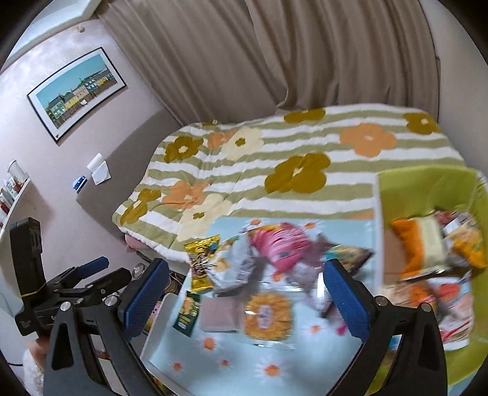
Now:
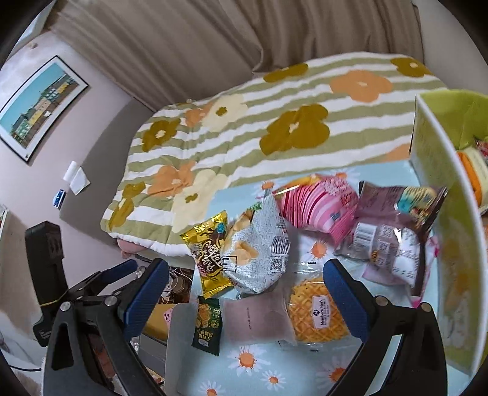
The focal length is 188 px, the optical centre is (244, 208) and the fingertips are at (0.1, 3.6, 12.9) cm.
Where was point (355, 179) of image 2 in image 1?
[319, 230]
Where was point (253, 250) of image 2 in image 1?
[228, 265]
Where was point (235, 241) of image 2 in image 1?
[218, 256]
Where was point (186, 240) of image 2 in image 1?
[187, 249]
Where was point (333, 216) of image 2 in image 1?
[280, 254]
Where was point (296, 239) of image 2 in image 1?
[263, 265]
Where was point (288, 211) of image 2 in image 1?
[258, 245]
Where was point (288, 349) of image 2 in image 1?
[239, 340]
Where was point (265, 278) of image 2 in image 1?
[231, 283]
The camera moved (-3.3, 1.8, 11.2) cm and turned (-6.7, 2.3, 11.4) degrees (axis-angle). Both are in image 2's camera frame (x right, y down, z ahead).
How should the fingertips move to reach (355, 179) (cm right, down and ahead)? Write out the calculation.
Same point in image 1: (319, 230)
Lens distortion: too large to triangulate
Estimated depth ≈ 25.5 cm
Right of the camera ≈ 17.3 cm
Down from the camera ≈ -4.5 cm
From the fingertips = (right, down, depth) − fingertips = (17.3, -4.5, 25.5) − (0.1, 3.6, 12.9) = (17.2, -8.1, 12.6) cm
Would the fingertips close on that exact spot? no
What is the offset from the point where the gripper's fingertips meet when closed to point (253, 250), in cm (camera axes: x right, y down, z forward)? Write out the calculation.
Same point in image 1: (228, 265)
Lens distortion: small
Without the rotation = (228, 265) rotated by (6.7, -2.3, -11.4) degrees = (230, 245)
Disparity in x = 230 − 253 = -23 px
Pixels from centre = 230 − 244 = -14 px
Depth = (focal length × move right − pixels from centre × move ahead) ÷ disparity = (188 × (-3.3) − (-14) × 11.2) ÷ (-23) = (-620.4 − (-156.8)) ÷ (-23) = -463.6 ÷ (-23) = 20.2 cm
Right of the camera ≈ 0.9 cm
Down from the camera ≈ 4.7 cm
From the fingertips = (right, down, depth) − fingertips = (0.9, 4.7, 20.2) − (0.1, 3.6, 12.9) = (0.8, 1.1, 7.3) cm
Would the fingertips close on that exact spot? no
